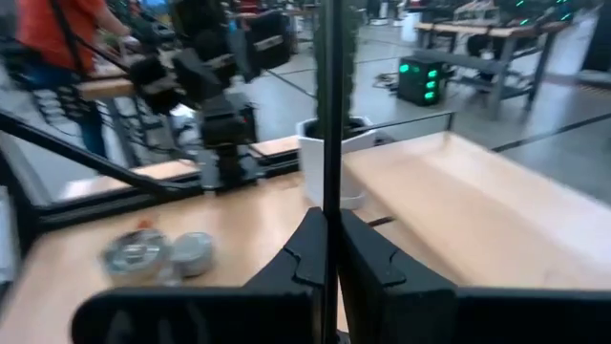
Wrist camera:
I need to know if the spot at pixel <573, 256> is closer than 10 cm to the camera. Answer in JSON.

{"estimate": false}

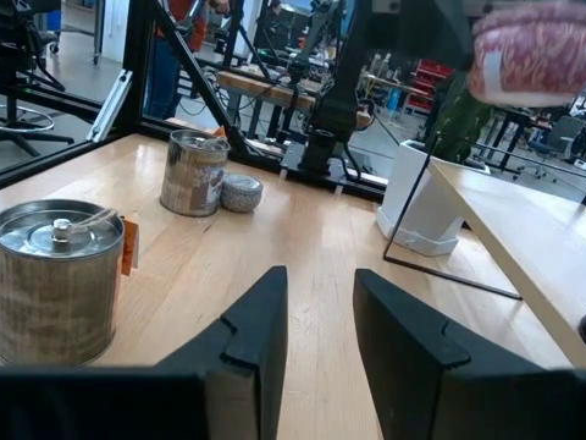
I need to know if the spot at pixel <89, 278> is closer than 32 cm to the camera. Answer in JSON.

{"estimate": true}

